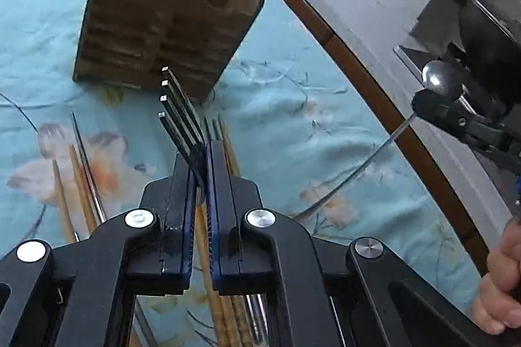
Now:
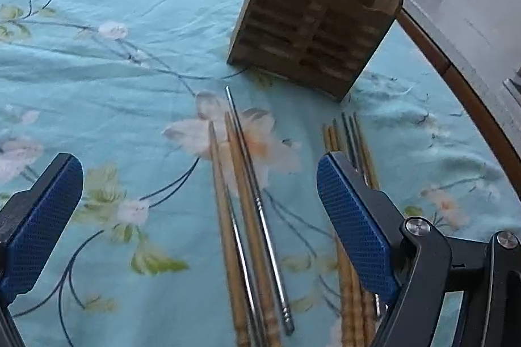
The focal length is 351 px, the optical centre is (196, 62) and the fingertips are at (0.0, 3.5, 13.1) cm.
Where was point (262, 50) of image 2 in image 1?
[107, 64]
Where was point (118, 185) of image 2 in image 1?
out of view
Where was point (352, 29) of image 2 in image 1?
[206, 33]
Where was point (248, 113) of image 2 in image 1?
[96, 140]
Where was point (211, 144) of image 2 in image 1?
[57, 186]
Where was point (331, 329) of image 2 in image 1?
out of view
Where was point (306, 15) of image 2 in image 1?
[151, 24]
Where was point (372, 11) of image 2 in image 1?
[226, 13]
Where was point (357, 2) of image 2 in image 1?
[208, 4]
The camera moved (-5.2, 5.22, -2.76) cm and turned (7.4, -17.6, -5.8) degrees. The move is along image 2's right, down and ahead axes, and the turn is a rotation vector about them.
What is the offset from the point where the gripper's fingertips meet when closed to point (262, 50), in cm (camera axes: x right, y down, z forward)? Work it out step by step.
Same point in image 1: (107, 64)
Lens distortion: small
Without the rotation = (107, 64) rotated by (-7.4, 17.6, 5.8) degrees = (214, 106)
Shift in y = 106 − 50 = 56 px
Pixels from centre = 106 − 62 = 44 px
Depth = (focal length × move down − pixels from centre × move ahead) ÷ shift = (351 × 5.22 − 44 × (-2.76)) ÷ 56 = (1832.22 − (-121.44)) ÷ 56 = 1953.66 ÷ 56 = 34.9 cm
Right of the camera = (x − centre x) × depth ÷ focal length = (262 − 196) × 34.9 ÷ 351 = 6.6 cm
Down from the camera = (y − centre y) × depth ÷ focal length = (50 − 62) × 34.9 ÷ 351 = -1.2 cm
Offset = (right, down, depth) − fingertips = (6.6, -1.2, 34.9) − (0.0, 3.5, 13.1) = (6.6, -4.7, 21.8) cm
Is that point where the fingertips would close? no
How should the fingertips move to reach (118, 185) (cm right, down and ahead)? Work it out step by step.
Same point in image 1: out of view, so can't triangulate
Depth ≈ 21.7 cm
Right of the camera ≈ -5.1 cm
Down from the camera ≈ 8.1 cm
Offset = (right, down, depth) − fingertips = (-5.1, 8.1, 21.7) − (0.0, 3.5, 13.1) = (-5.1, 4.6, 8.6) cm
Is that point where the fingertips would close? no
